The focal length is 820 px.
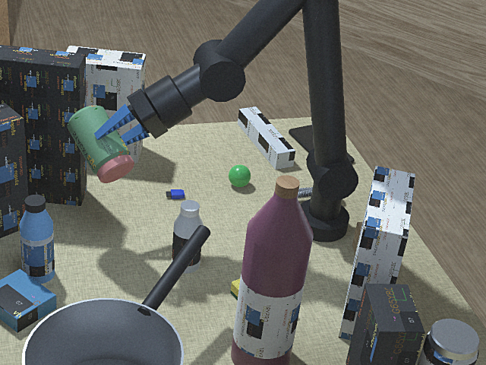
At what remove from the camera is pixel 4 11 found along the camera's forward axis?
3.67 m

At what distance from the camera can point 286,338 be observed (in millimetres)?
1142

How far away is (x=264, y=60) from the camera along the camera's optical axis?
3.99 meters

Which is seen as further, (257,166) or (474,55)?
(474,55)

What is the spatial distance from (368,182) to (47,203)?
61.9 centimetres

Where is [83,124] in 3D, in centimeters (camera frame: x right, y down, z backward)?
(-24.7, -9.0, -126.8)

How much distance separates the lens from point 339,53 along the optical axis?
126.3 centimetres

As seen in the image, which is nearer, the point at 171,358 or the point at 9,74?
the point at 171,358

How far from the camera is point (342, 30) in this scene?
4.19 metres

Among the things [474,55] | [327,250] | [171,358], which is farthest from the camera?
[474,55]

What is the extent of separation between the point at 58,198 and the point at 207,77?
0.39 m

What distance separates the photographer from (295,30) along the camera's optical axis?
14.216ft

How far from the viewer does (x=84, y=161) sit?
145.3 cm

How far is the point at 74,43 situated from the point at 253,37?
286.0cm

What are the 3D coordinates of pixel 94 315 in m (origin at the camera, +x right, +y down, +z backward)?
(-0.203, 0.181, -1.120)

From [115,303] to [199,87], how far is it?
365 millimetres

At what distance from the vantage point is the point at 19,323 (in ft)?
3.91
